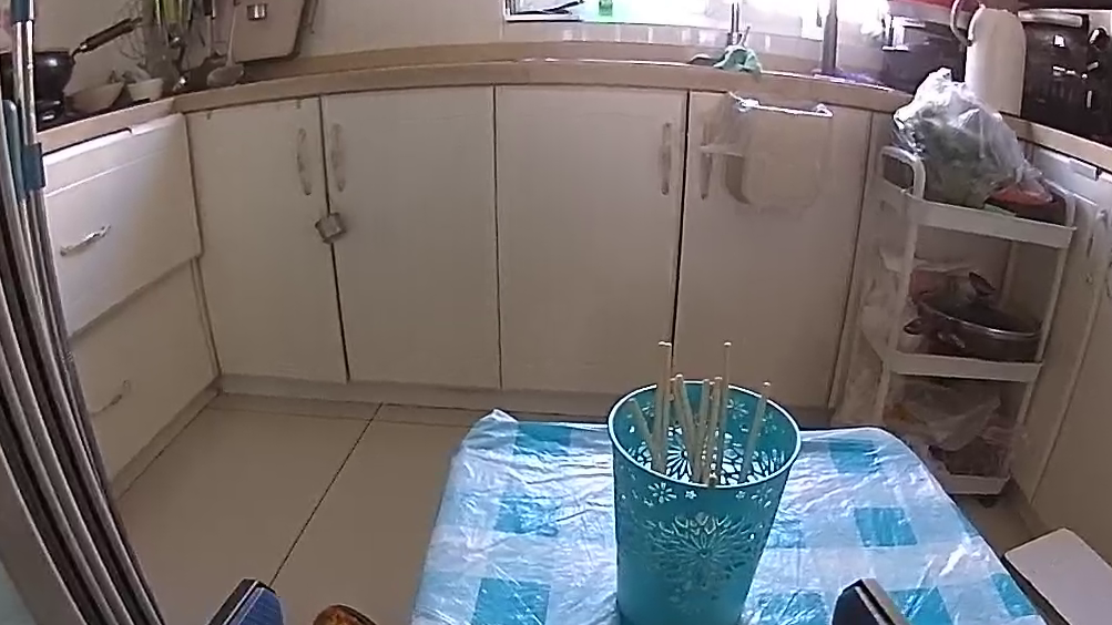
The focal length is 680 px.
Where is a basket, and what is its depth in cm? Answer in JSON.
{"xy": [691, 546], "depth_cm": 41.9}
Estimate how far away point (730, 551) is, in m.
0.423
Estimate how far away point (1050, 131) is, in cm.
100.7
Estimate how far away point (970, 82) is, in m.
1.152
